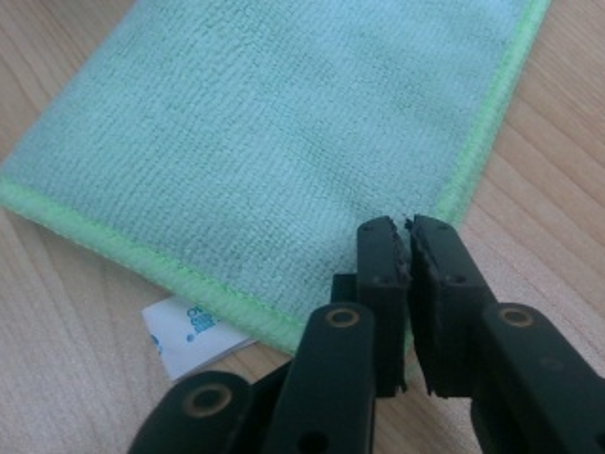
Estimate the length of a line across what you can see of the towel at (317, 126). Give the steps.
Real span ≈ 12.1 cm
Opposite edges: (120, 23), (465, 203)
Span in the image = sqrt((465 - 120)^2 + (203 - 23)^2) = 389 px
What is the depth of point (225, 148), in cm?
10.9
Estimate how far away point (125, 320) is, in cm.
11.3
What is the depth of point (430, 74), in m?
0.125
